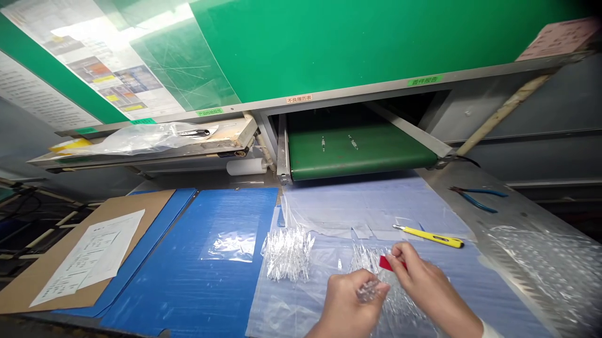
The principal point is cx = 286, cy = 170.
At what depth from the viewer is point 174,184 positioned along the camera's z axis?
0.77 metres

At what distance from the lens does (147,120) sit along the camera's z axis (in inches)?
19.39

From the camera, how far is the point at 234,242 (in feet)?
1.48

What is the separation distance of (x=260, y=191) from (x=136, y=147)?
0.41m

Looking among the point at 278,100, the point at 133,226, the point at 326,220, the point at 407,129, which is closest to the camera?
the point at 278,100

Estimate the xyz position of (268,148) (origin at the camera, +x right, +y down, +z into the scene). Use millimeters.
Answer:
(-72, -119, 607)

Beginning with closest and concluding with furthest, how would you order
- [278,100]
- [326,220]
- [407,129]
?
[278,100] → [326,220] → [407,129]

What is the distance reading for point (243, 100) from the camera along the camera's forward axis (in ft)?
1.97

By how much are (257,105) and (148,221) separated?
27.85 inches

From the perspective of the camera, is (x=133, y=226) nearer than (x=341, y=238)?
No

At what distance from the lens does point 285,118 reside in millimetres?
813

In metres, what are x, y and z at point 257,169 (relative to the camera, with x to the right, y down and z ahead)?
(-0.127, -0.007, 0.656)

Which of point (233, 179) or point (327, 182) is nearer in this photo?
point (327, 182)

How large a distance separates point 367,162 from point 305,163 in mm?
191

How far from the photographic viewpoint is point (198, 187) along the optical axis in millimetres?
717

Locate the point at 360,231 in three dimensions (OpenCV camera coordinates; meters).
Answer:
(0.203, 0.223, 0.407)

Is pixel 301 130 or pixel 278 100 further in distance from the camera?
pixel 301 130

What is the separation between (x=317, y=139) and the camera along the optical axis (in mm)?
589

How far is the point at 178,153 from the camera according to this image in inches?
16.57

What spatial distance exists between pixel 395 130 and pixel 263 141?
1.648ft

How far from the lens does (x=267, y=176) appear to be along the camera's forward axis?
2.163 ft

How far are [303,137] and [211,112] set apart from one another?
1.140 feet

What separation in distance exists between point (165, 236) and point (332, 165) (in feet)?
2.16
